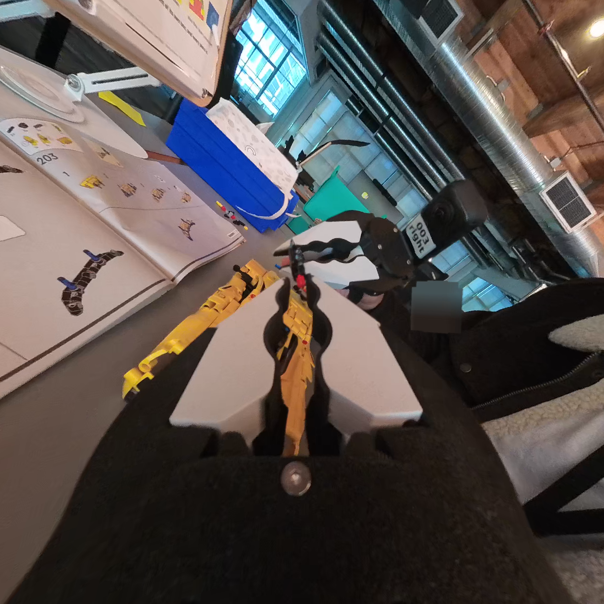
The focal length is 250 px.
Input: The strip seen at x=298, y=261 or the spot at pixel x=483, y=176: which one is farther away from the camera? Return JSON.
Output: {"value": "spot at pixel x=483, y=176"}
Input: Estimate how far from the lens the blue bin seen at x=222, y=166 is. Report lengths in cm. Return JSON.
Output: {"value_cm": 53.0}
Input: distance from camera to the car seen at x=209, y=313? Report lengths in cm. Return JSON.
Output: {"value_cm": 19.4}
Input: the camera and the spot at pixel x=328, y=365 less than 20 cm apart? Return JSON.
Output: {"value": true}
Input: the camera and the spot at pixel x=584, y=129 less than 530 cm apart? Return JSON.
Output: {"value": true}
